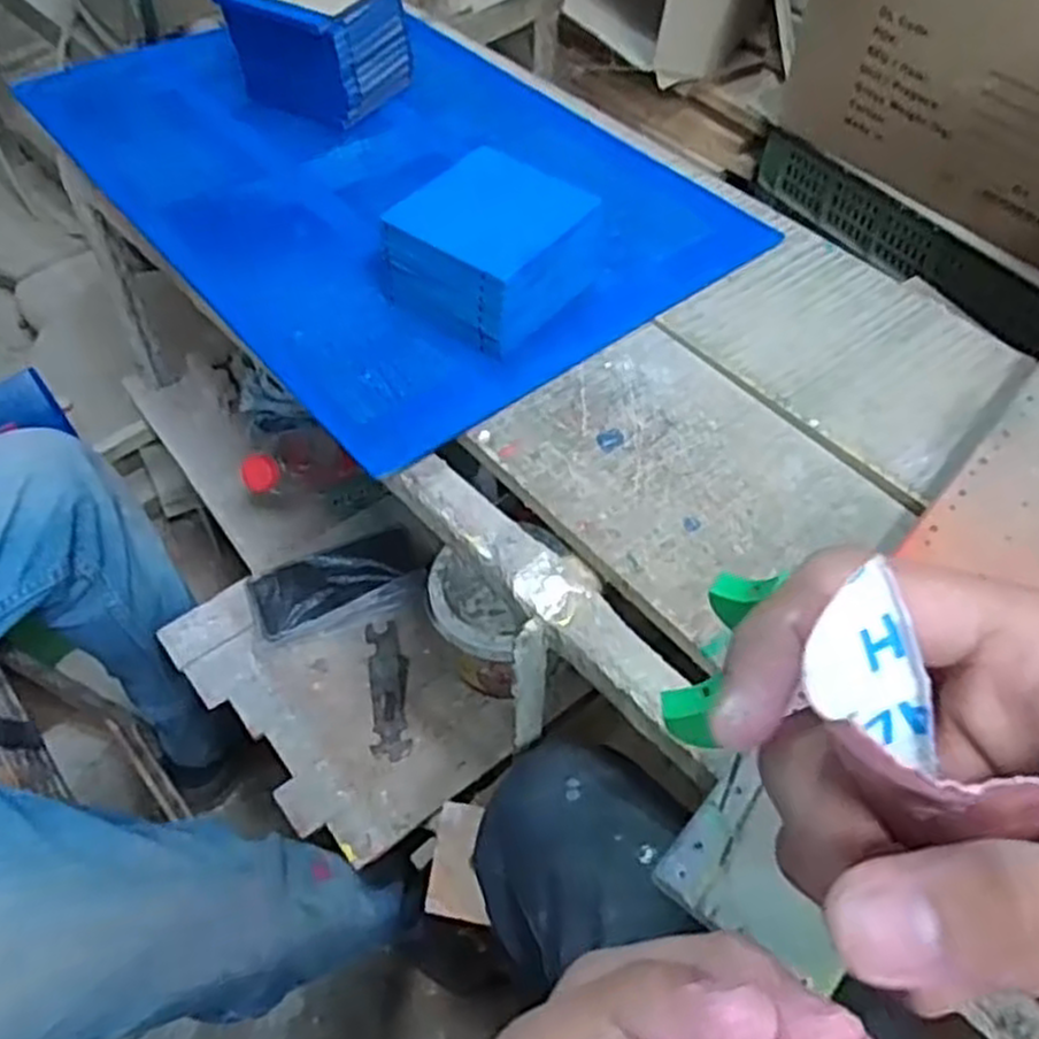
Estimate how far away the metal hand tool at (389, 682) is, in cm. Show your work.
Edges: (386, 621), (393, 762)
Real size across the view ~ 13.3 cm
Apparent size = sqrt((393 - 386)**2 + (762 - 621)**2) = 141 px
Focal length ~ 880 px
Distance = focal length * real size / apparent size = 880 * 13.3 / 141 = 83.0 cm
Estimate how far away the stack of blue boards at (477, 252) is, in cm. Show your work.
Edges: (405, 197), (581, 294)
Real size across the view ~ 14.4 cm
Apparent size = sqrt((581 - 405)**2 + (294 - 197)**2) = 201 px
Distance = focal length * real size / apparent size = 880 * 14.4 / 201 = 63.0 cm
